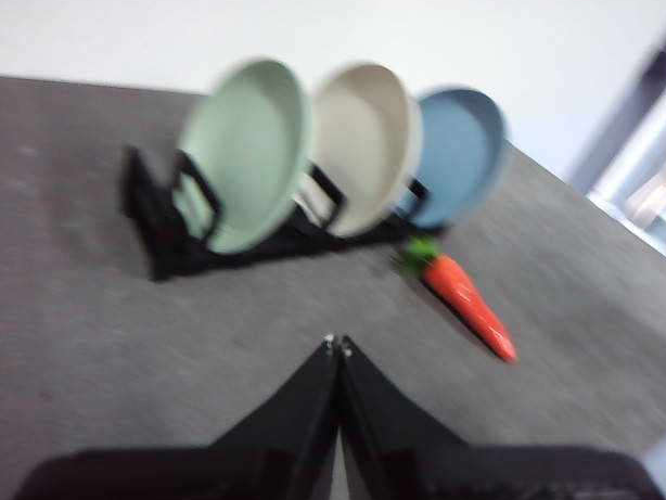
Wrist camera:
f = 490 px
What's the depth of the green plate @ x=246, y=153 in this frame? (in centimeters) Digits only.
52.7
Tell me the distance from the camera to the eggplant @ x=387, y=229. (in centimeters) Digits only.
not in view
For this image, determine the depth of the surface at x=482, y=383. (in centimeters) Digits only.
49.5
